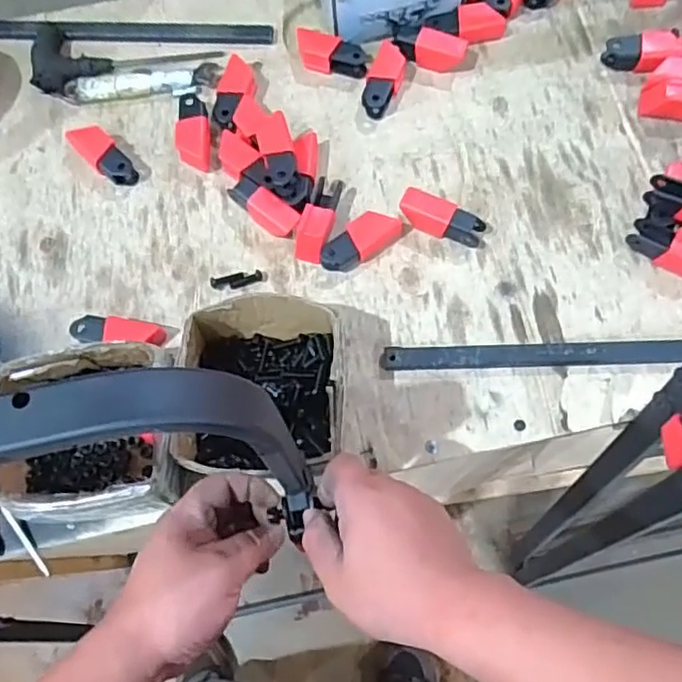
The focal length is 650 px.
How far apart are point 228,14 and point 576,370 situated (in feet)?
1.919

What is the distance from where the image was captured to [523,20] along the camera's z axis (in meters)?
0.780

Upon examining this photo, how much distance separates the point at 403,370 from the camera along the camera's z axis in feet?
2.071

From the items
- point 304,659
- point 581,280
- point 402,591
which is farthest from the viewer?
point 304,659

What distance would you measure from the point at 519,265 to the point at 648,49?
0.314 m

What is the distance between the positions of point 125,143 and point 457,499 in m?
0.896

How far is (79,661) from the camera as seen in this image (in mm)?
362

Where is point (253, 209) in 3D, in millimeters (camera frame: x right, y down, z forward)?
(-89, -134, 663)

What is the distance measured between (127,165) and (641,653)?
63.2 centimetres

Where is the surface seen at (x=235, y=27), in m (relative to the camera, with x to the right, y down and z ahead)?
(-0.127, -0.377, 0.786)

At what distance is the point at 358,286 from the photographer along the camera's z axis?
0.661 meters

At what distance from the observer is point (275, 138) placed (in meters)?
0.664

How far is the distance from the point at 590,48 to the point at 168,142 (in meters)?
0.501

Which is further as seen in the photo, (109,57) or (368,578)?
(109,57)

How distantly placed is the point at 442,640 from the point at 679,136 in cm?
62.3

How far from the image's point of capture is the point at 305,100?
74.9 cm

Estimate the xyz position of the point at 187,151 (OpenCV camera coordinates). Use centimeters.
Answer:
(-16.4, -20.3, 69.9)

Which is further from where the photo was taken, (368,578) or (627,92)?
(627,92)

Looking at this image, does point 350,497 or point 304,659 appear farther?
point 304,659

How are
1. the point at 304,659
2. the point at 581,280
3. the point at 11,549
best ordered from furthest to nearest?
the point at 304,659
the point at 581,280
the point at 11,549

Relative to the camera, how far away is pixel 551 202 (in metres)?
0.694

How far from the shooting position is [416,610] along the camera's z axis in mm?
367

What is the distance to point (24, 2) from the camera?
1854mm
